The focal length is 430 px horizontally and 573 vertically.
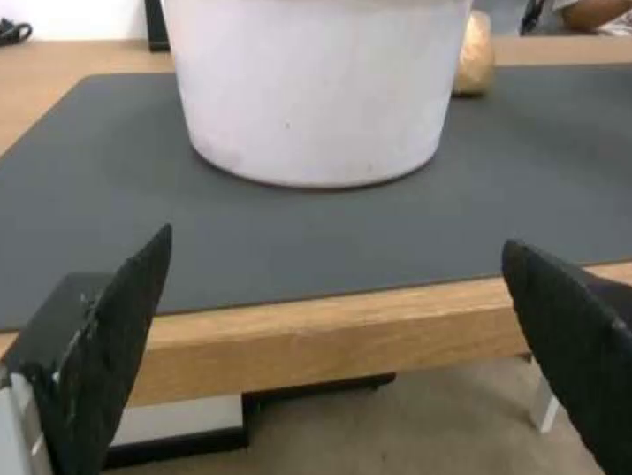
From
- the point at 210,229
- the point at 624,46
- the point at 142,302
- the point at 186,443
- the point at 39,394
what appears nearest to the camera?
the point at 39,394

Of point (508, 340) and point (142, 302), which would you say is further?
point (508, 340)

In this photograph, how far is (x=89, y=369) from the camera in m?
0.084

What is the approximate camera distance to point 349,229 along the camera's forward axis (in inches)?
9.93

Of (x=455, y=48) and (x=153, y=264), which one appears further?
(x=455, y=48)

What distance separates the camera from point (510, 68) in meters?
0.620

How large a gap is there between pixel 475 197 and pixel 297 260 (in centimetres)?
13.7

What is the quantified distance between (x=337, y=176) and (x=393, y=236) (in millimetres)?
55

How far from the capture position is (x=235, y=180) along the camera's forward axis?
0.292 m

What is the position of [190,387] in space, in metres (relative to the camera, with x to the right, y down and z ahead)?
(-0.055, 0.049, 0.187)

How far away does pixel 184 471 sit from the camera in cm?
104.2

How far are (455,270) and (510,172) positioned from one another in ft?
0.446

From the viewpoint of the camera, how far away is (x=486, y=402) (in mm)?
1263

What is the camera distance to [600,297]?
9.4 cm

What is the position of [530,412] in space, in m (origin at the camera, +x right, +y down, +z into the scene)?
(0.615, 0.377, 1.242)

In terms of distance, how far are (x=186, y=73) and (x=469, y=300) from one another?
19.9cm

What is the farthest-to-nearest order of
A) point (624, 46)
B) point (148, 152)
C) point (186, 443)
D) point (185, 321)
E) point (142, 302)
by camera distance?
point (186, 443) > point (624, 46) > point (148, 152) > point (185, 321) > point (142, 302)

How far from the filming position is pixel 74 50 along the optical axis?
65.3 cm

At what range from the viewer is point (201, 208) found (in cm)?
26.1

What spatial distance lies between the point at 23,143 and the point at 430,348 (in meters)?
0.320

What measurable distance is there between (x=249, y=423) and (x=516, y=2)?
309.8cm

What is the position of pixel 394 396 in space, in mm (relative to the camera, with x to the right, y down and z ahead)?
(229, 349, 1261)

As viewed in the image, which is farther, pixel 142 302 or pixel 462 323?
pixel 462 323
